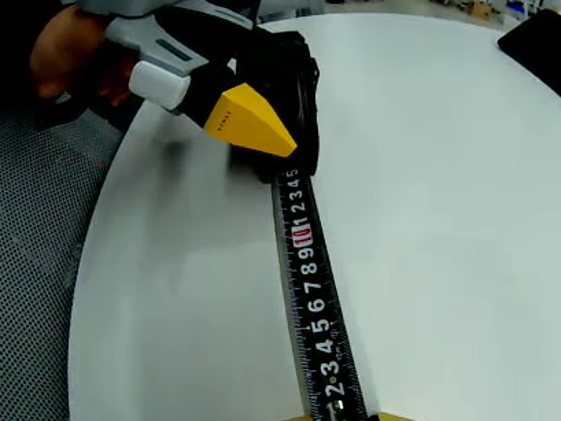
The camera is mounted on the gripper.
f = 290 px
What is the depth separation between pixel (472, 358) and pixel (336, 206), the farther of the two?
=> Pixel (336, 206) is 6.7 cm farther back.
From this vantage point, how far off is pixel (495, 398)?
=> I'd estimate 9.0 cm.
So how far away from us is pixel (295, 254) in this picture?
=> 13.7 cm, roughly.
